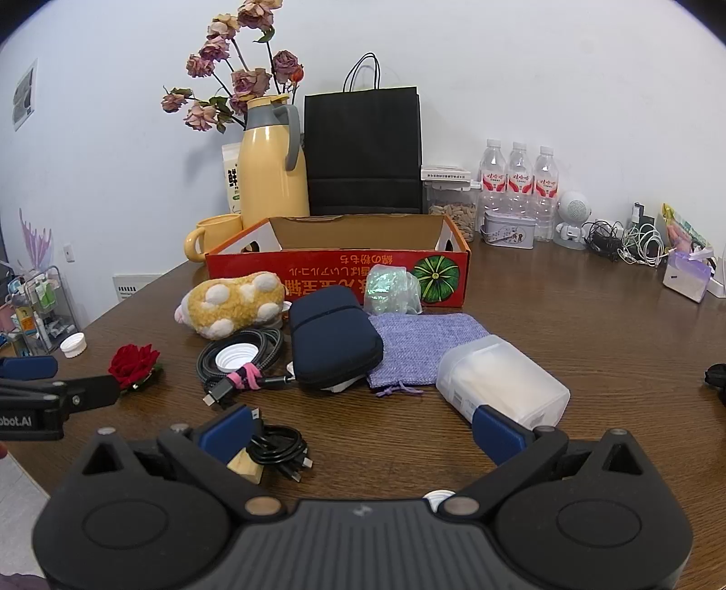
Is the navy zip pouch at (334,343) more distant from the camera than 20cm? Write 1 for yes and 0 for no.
1
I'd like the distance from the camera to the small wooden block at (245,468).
About 18.9cm.
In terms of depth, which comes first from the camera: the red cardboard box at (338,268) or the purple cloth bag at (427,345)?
It looks like the purple cloth bag is nearer.
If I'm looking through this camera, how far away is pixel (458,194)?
62.3cm or so.
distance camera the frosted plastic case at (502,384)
Roughly 21.2cm from the viewpoint.
